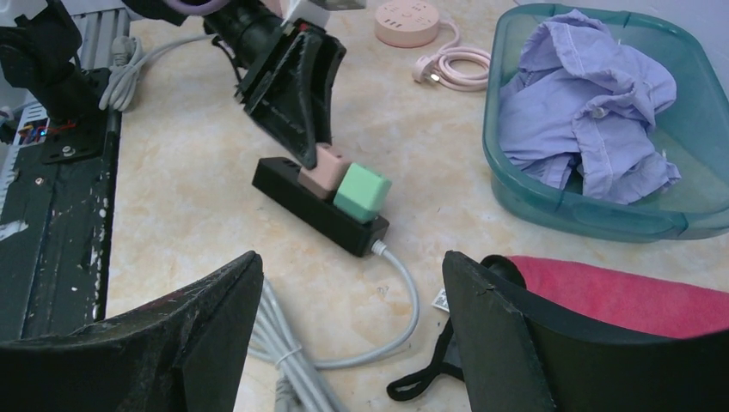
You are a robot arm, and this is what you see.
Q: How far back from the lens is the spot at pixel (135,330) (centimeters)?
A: Estimated at 7.2 cm.
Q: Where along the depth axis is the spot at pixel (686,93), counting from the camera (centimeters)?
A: The depth is 45.3 cm.
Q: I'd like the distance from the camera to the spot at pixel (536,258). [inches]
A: 14.2 in.
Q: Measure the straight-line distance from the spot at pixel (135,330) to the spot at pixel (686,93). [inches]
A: I'd say 23.8 in.
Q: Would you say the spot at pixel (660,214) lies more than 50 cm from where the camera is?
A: No.
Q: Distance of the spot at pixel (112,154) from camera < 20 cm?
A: No.
